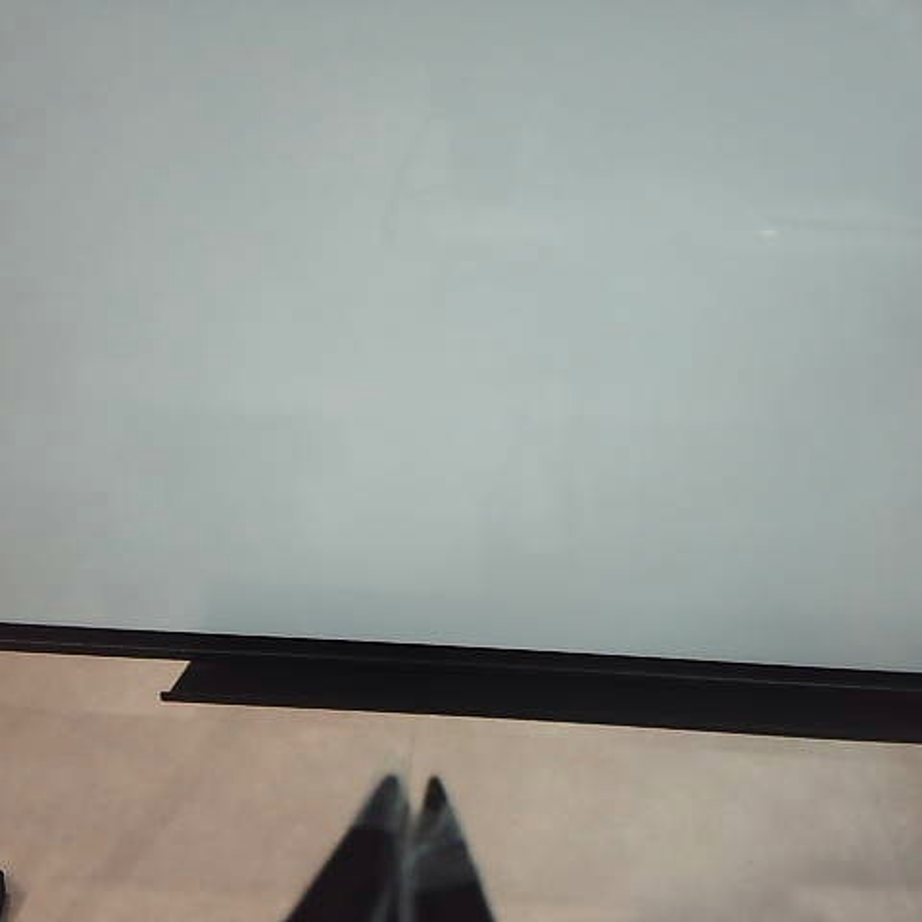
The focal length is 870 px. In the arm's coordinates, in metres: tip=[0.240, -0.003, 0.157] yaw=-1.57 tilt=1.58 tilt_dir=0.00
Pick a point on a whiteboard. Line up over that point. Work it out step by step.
Whiteboard: pixel (479, 310)
Where the gripper would land: below the picture
Error right in the picture ~ -0.004 m
Error up in the picture ~ 0.439 m
Picture right, in the arm's axes = (cos(yaw), sin(yaw)) = (cos(-1.57), sin(-1.57)) = (0.001, -1.000)
Picture up, in the arm's axes = (-sin(yaw), cos(yaw)) = (1.000, 0.001)
Move = error right * picture right + error up * picture up = -0.004 * (0.001, -1.000) + 0.439 * (1.000, 0.001) = (0.439, 0.004) m
Goal = tip + move = (0.240, -0.003) + (0.439, 0.004) = (0.679, 0.001) m
Distance to move = sqrt(0.439**2 + 0.004**2) = 0.439 m
Already lined up (within 0.02 m)? 0.439 >= 0.02, so no
